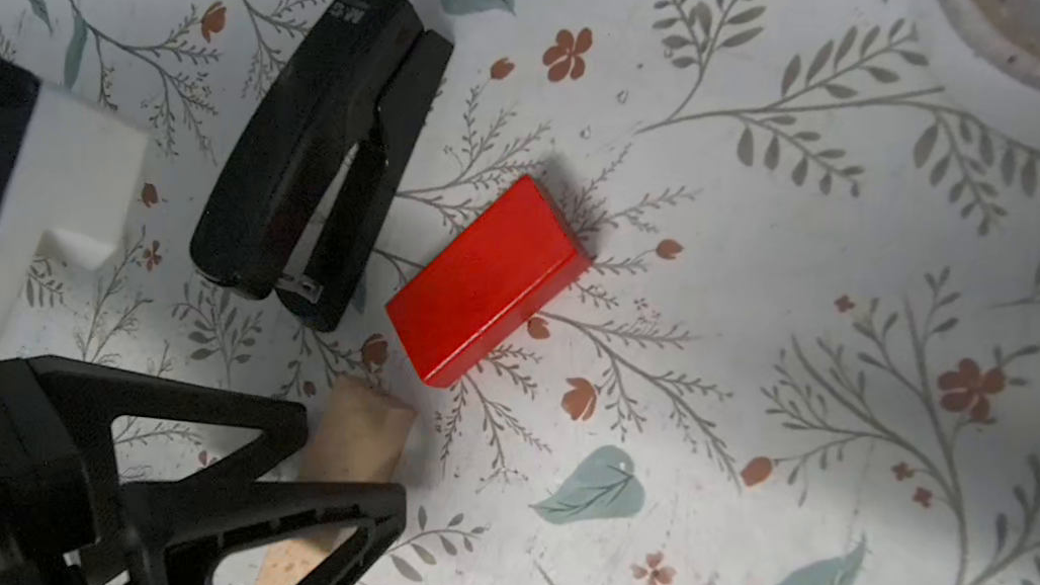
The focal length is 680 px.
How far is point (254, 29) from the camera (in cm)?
27.9
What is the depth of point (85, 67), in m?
0.33
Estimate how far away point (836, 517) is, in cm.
16.8
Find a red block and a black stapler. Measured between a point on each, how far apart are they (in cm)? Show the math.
Red block: at (516, 257), depth: about 19.7 cm
Black stapler: at (347, 101), depth: about 20.5 cm
Offset across the image: about 6.8 cm
Depth offset = 20.5 - 19.7 = 0.8 cm
Straight-line distance = sqrt(offset across the image^2 + depth offset^2) = sqrt(6.8^2 + 0.8^2) = 6.8 cm
